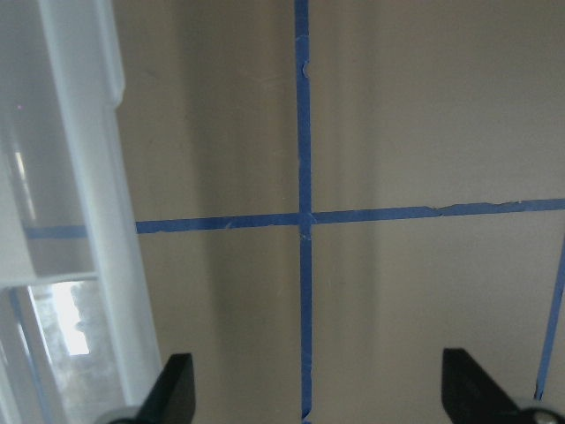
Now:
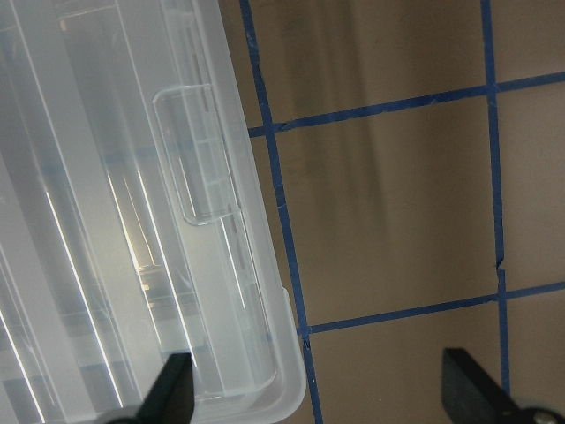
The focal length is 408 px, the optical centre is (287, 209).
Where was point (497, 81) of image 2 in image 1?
[313, 210]
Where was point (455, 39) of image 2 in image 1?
[261, 152]
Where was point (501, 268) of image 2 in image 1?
[307, 419]
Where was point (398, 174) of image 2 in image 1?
[180, 307]
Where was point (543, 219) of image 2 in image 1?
[360, 371]
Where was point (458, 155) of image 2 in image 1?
[259, 291]
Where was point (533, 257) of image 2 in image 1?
[346, 410]
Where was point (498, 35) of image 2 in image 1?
[318, 154]
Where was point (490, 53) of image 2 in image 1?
[306, 175]
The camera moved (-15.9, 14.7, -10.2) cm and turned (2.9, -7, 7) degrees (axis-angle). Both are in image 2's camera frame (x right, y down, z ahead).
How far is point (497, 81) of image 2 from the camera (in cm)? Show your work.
Match in image 1: (313, 210)
Lens distortion: small
Without the rotation = (313, 210) rotated by (-2.9, 7, -7) degrees = (365, 225)
Shift in y = 225 - 81 = 144 px
Pixels from centre = 225 - 209 = 16 px
Depth = (focal length * move down - pixels from centre * move ahead) / shift = (408 * 14.7 - 16 * (-10.2)) / 144 = (5997.6 - (-163.2)) / 144 = 6160.8 / 144 = 42.8 cm
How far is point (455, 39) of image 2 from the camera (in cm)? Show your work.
Match in image 1: (261, 152)
Lens distortion: small
Without the rotation = (261, 152) rotated by (-2.9, 7, -7) degrees = (305, 173)
Shift in x = 305 - 455 = -150 px
Pixels from centre = 305 - 287 = 18 px
Depth = (focal length * move right - pixels from centre * move ahead) / shift = (408 * (-15.9) - 18 * (-10.2)) / (-150) = (-6487.2 - (-183.6)) / (-150) = -6303.6 / (-150) = 42.0 cm
